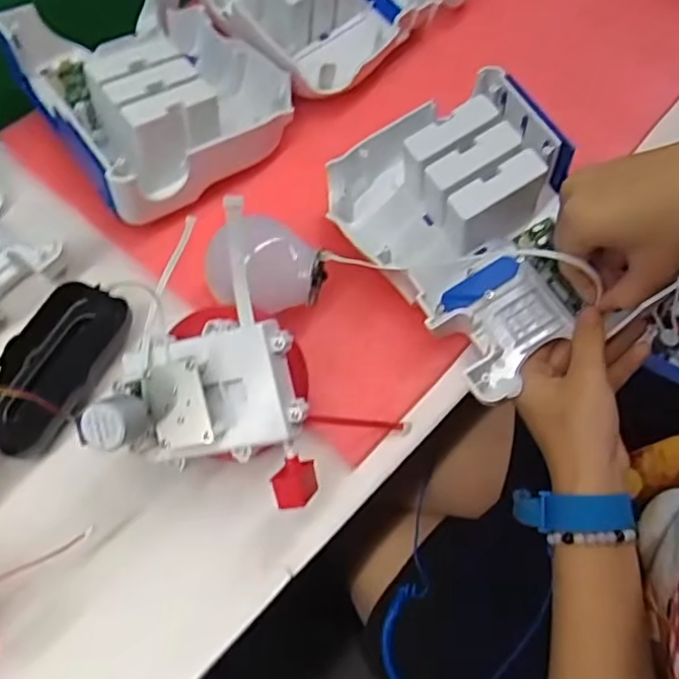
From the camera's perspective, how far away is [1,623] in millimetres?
340

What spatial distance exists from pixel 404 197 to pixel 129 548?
0.28 meters

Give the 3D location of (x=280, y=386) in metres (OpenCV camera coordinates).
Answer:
(-0.029, 0.023, 0.315)

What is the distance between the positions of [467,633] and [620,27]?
50.9 cm

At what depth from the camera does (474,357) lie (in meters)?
0.39

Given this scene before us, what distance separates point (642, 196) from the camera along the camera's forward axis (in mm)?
323

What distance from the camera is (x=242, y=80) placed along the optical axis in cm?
46.1

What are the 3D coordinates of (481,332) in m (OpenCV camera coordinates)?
(0.087, -0.004, 0.388)

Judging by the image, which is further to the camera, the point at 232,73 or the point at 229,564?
the point at 232,73

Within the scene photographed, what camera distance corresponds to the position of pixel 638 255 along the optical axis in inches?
13.03

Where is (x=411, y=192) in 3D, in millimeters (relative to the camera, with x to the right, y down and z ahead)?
(48, -98, 422)

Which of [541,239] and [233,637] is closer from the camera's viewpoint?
[233,637]

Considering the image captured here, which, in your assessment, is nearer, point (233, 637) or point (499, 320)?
point (233, 637)

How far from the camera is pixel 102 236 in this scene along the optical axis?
1.430ft

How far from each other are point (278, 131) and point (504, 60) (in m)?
0.20

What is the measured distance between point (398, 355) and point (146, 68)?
0.808ft

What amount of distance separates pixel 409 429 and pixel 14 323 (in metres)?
0.26

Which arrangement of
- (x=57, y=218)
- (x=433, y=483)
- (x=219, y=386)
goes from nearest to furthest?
(x=219, y=386) → (x=57, y=218) → (x=433, y=483)

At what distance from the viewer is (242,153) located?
452mm

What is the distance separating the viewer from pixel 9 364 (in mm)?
394

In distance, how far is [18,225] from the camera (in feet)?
1.47

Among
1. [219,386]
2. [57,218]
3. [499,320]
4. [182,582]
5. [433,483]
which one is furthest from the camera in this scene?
[433,483]

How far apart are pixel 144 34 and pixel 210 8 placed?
66mm
